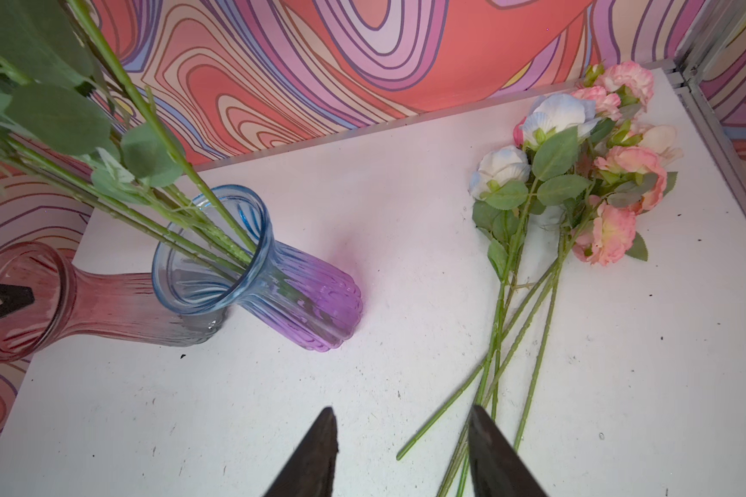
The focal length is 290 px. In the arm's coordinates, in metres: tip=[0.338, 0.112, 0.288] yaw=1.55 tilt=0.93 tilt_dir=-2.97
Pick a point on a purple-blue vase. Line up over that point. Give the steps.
Purple-blue vase: pixel (297, 293)
Spot straight below the gripper: (450, 406)
Error right in the image ≈ -0.131 m
Error up in the image ≈ 0.095 m
Image right, in the arm's axes = (cos(yaw), sin(yaw)) = (cos(1.55), sin(1.55)) = (0.021, 1.000)
Image up, in the arm's axes = (-sin(yaw), cos(yaw)) = (-1.000, 0.021)
Move = error right * image right + error up * image up = -0.131 * (0.021, 1.000) + 0.095 * (-1.000, 0.021) = (-0.098, -0.129) m
Goal = tip + move = (0.338, 0.112) + (-0.098, -0.129) = (0.240, -0.017) m
Length of the move = sqrt((-0.098)^2 + (-0.129)^2) = 0.162 m
Lined up to begin with (within 0.02 m)? 0.162 >= 0.02, so no
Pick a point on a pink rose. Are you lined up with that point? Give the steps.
Pink rose: pixel (595, 94)
Spot straight below the gripper: (450, 406)
Error right in the image ≈ 0.211 m
Error up in the image ≈ 0.327 m
Image right, in the arm's axes = (cos(yaw), sin(yaw)) = (cos(1.55), sin(1.55)) = (0.021, 1.000)
Image up, in the arm's axes = (-sin(yaw), cos(yaw)) = (-1.000, 0.021)
Move = error right * image right + error up * image up = 0.211 * (0.021, 1.000) + 0.327 * (-1.000, 0.021) = (-0.323, 0.218) m
Goal = tip + move = (0.338, 0.112) + (-0.323, 0.218) = (0.015, 0.330) m
Length of the move = sqrt((-0.323)^2 + 0.218^2) = 0.390 m
Lined up (within 0.02 m)? 0.390 >= 0.02, so no
